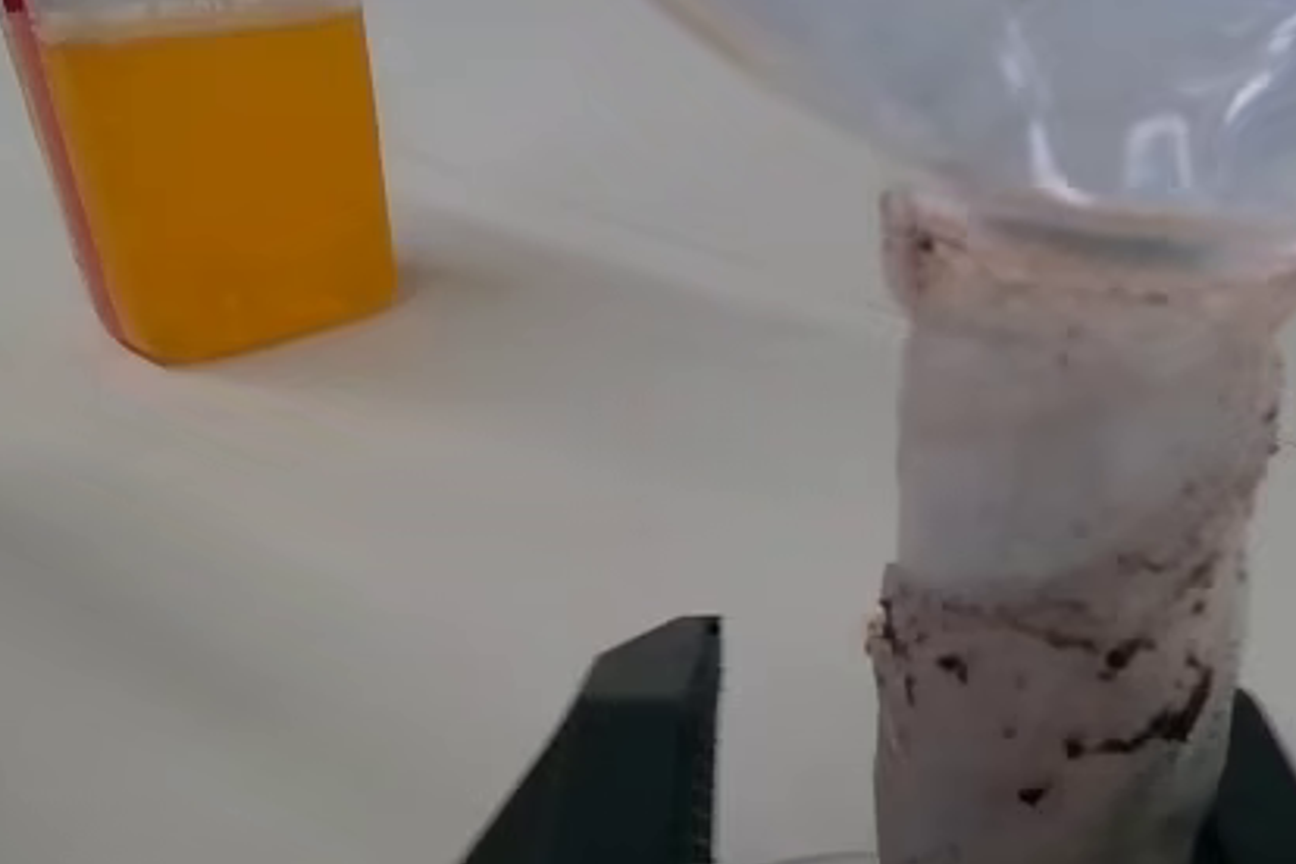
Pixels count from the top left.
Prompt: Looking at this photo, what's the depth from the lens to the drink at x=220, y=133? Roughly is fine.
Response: approx. 23cm

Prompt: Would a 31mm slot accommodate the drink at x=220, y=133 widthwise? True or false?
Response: false

